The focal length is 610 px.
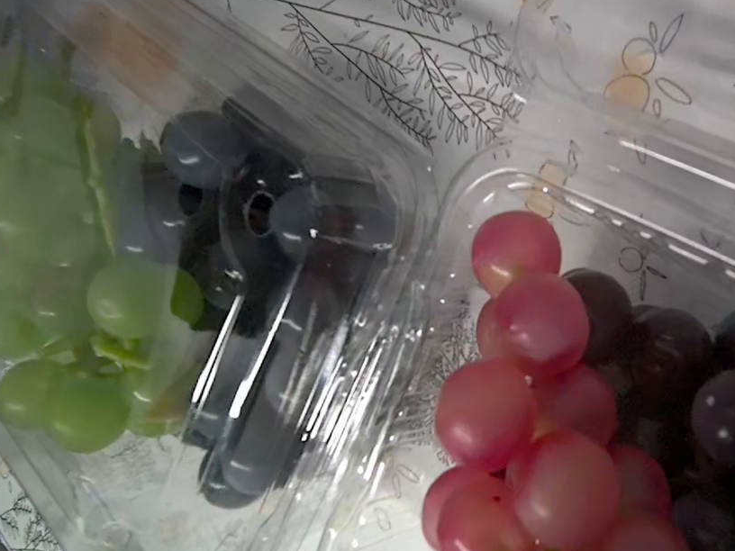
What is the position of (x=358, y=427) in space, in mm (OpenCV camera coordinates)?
(-1, 48, 211)

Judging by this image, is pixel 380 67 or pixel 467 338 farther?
pixel 380 67

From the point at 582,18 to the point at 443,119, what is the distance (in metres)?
0.05

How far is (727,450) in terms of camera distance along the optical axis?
0.09 meters

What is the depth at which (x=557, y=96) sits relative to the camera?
0.17m

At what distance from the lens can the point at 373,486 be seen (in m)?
0.21

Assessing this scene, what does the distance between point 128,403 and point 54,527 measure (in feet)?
0.54

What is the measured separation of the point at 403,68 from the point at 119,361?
113 millimetres

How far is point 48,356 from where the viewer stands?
7.40 inches

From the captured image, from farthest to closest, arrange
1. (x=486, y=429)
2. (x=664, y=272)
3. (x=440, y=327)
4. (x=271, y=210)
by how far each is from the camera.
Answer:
1. (x=440, y=327)
2. (x=271, y=210)
3. (x=664, y=272)
4. (x=486, y=429)

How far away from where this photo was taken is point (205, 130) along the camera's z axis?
0.579 feet

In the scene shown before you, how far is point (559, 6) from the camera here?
0.543 ft

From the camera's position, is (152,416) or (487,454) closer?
(487,454)

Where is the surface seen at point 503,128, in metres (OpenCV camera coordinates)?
(0.041, -0.041, 0.177)

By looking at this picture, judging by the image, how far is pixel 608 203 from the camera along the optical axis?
6.08 inches

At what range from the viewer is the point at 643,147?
14.8 cm

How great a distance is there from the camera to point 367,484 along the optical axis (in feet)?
0.68

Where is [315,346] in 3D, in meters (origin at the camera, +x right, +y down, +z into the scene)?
(-0.011, 0.016, 0.159)

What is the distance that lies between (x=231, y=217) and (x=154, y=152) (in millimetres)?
33

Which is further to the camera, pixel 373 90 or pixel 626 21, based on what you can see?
pixel 373 90

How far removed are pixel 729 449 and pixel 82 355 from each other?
15.9 cm

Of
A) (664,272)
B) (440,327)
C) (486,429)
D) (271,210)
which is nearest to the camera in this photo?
(486,429)

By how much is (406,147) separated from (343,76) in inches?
1.46
